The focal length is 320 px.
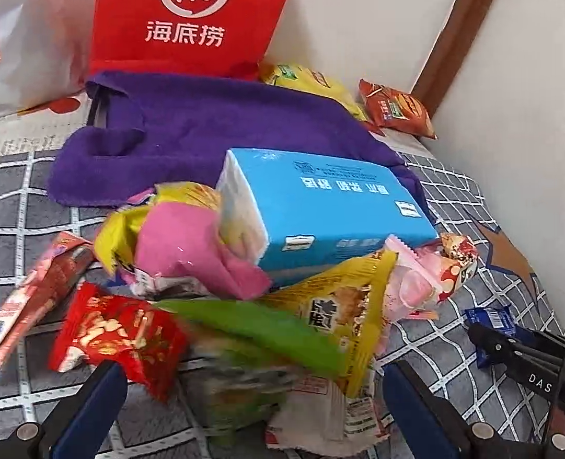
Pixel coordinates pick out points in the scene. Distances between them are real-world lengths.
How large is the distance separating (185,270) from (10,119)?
1.065 feet

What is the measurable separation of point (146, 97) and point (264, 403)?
350mm

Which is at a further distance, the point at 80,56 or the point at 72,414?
the point at 80,56

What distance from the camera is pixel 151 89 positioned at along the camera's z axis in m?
0.340

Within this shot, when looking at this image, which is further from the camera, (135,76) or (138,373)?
(135,76)

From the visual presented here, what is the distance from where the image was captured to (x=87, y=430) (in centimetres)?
6.3

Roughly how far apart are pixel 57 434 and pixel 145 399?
8.7cm

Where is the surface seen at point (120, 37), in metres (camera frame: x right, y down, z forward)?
(-0.182, -0.238, 0.298)

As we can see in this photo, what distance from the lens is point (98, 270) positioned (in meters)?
0.174

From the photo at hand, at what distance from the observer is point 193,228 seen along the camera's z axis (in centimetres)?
13.8

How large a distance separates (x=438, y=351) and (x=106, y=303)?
23.4cm

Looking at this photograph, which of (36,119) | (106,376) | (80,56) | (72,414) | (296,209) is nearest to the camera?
(72,414)

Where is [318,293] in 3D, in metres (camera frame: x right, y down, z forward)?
(0.017, 0.030, 0.151)

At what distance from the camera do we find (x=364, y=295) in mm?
141

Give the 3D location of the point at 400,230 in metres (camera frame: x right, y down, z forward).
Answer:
(0.085, -0.001, 0.220)

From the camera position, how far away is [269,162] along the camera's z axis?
21.1cm

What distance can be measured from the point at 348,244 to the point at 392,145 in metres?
0.385

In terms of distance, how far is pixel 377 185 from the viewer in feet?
0.797

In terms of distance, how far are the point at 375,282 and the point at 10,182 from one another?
0.879 ft

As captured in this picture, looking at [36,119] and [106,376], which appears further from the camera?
[36,119]

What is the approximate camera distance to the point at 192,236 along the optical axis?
135 millimetres

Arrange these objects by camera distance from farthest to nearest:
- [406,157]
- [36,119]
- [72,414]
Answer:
[406,157] → [36,119] → [72,414]

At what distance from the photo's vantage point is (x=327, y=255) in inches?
7.92
